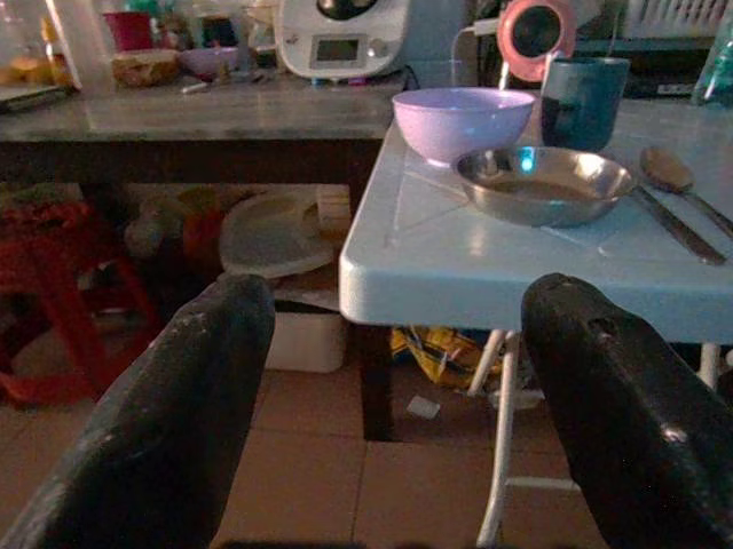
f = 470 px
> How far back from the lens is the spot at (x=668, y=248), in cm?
approx. 29.6 cm
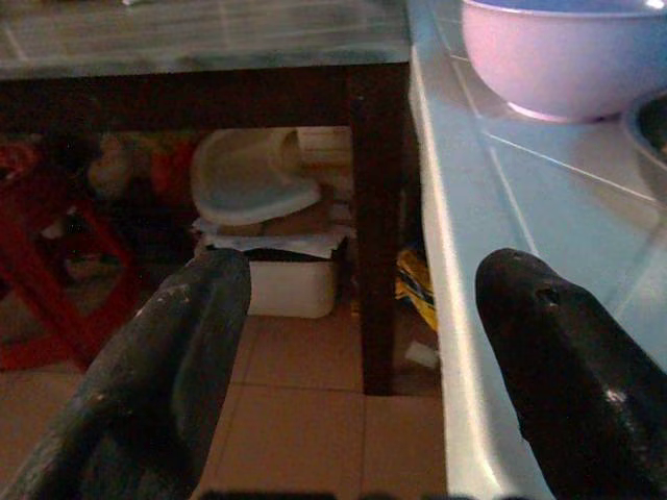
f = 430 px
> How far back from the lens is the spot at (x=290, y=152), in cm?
approx. 101.4 cm
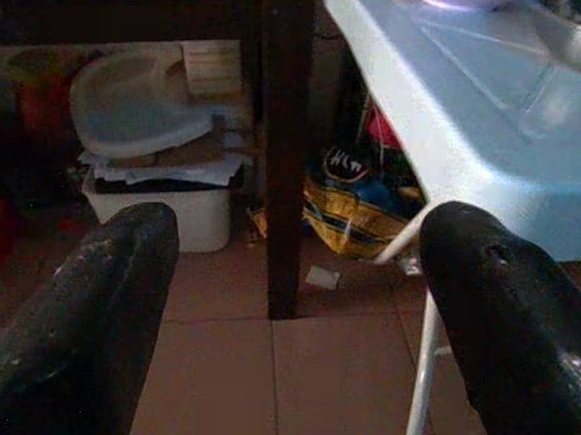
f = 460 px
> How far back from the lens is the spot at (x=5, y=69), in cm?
approx. 96.7 cm
